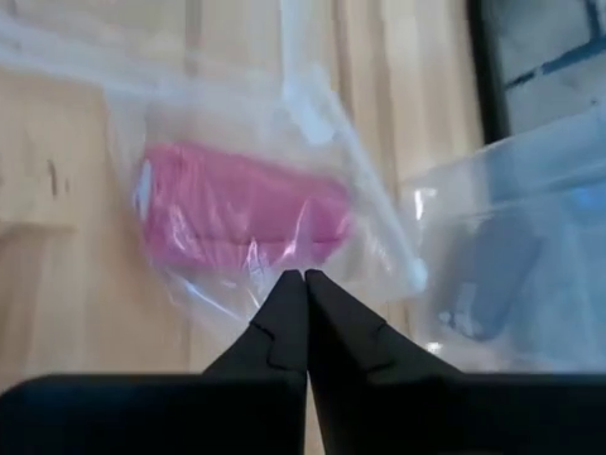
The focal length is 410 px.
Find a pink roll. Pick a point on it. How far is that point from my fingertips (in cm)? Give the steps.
Where the fingertips would meet: at (303, 296), depth ≈ 10.9 cm
Pink roll: at (239, 214), depth ≈ 18.6 cm
Forward = object depth − fingertip depth = 18.6 − 10.9 = 7.7 cm
Right of the fingertips ≈ -2.2 cm
Down from the fingertips ≈ -2.4 cm
Straight-line distance = √(forward² + right² + down²) = √(7.7² + (-2.2)² + (-2.4)²) = 8.4 cm
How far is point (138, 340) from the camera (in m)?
0.18
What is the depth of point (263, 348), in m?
0.07
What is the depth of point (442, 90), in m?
0.38
